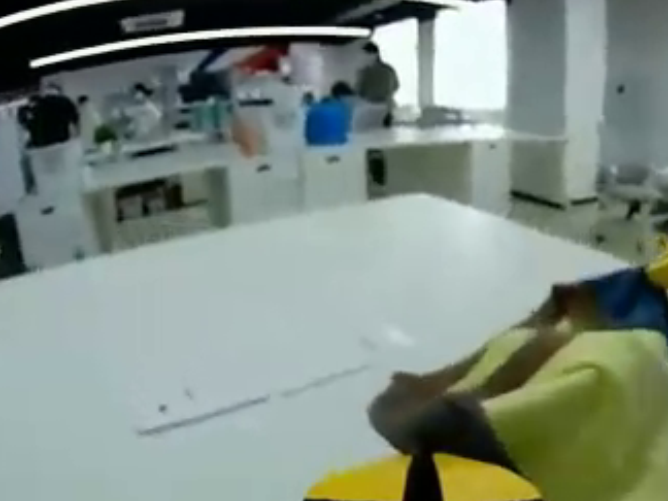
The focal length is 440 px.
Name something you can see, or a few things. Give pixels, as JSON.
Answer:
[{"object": "yellow garment", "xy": [633, 442]}, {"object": "white table", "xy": [11, 446]}]

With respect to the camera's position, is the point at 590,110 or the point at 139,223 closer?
the point at 590,110

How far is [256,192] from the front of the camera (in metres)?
2.29

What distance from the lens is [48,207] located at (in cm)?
184.7

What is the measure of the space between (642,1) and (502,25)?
1689 millimetres

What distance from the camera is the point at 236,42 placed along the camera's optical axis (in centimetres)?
571.4

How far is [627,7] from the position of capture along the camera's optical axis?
10.658 feet

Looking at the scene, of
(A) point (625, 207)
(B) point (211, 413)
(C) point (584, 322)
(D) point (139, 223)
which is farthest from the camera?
(D) point (139, 223)

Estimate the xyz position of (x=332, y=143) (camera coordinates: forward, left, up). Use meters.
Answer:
(2.531, 0.018, 0.629)

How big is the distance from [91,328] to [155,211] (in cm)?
420.2

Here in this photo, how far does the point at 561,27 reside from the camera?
3.19m

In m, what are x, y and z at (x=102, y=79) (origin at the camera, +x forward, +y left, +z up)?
(5.014, 3.238, 2.287)

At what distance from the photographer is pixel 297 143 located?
242.4 cm

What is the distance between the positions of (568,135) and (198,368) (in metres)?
3.89

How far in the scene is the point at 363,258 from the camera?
2.424 feet

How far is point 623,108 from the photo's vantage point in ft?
11.75

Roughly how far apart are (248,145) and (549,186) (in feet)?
8.85

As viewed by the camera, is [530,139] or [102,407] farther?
[530,139]
